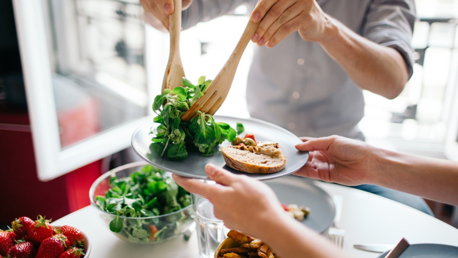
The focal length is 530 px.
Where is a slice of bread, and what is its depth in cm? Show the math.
Position in the image: (255, 158)
Endpoints: (222, 156), (286, 160)
Span in pixels = √((286 − 222)² + (160 − 156)²) = 64 px
Physical span ≈ 9.8 cm
Distance = focal length × physical span / span in pixels = 530 × 9.8 / 64 = 81.2 cm
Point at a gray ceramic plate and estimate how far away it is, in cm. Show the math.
Position in the image: (217, 158)
Endpoints: (136, 151), (307, 153)
Span in pixels = √((307 − 136)² + (153 − 151)²) = 171 px
Physical span ≈ 27.3 cm
Distance = focal length × physical span / span in pixels = 530 × 27.3 / 171 = 84.6 cm
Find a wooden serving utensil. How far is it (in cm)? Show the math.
Position in the image: (221, 79)
Endpoints: (188, 120), (258, 22)
Span in pixels = √((258 − 188)² + (120 − 22)²) = 120 px
Physical span ≈ 19.5 cm
Distance = focal length × physical span / span in pixels = 530 × 19.5 / 120 = 86.1 cm
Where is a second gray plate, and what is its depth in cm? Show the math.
Position in the image: (306, 198)
Endpoints: (276, 178), (333, 221)
Span in pixels = √((333 − 276)² + (221 − 178)²) = 71 px
Physical span ≈ 13.5 cm
Distance = focal length × physical span / span in pixels = 530 × 13.5 / 71 = 100.8 cm
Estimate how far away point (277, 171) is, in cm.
79.6
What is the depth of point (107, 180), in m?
1.00
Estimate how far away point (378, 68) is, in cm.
112.3
